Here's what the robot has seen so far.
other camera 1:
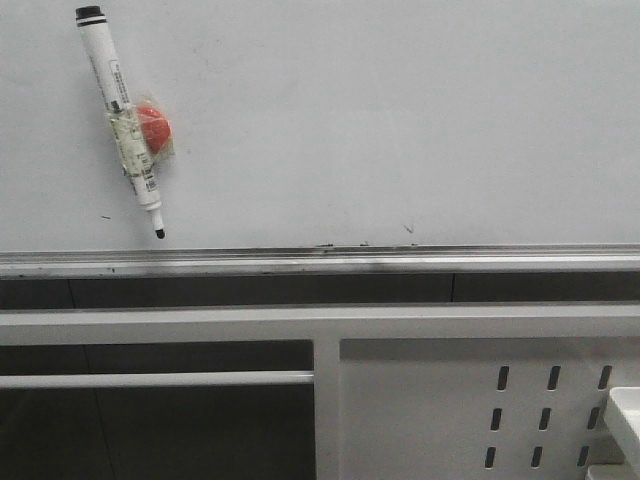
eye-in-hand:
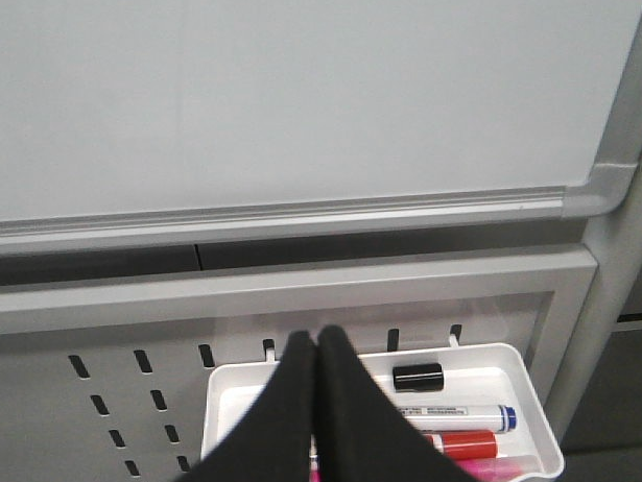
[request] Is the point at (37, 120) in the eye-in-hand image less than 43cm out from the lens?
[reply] Yes.
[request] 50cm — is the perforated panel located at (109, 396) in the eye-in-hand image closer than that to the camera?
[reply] Yes.
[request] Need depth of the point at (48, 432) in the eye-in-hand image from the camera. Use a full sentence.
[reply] The distance between the lens and the point at (48, 432) in the eye-in-hand image is 36.8cm.
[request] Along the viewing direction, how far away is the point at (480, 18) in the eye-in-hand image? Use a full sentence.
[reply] From the lens, the point at (480, 18) in the eye-in-hand image is about 20.2cm away.
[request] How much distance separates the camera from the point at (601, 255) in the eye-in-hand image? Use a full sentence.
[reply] The estimated depth of the point at (601, 255) in the eye-in-hand image from the camera is 28.6cm.
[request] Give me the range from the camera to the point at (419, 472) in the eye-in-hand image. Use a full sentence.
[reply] The scene depth at the point at (419, 472) in the eye-in-hand image is 6.4cm.
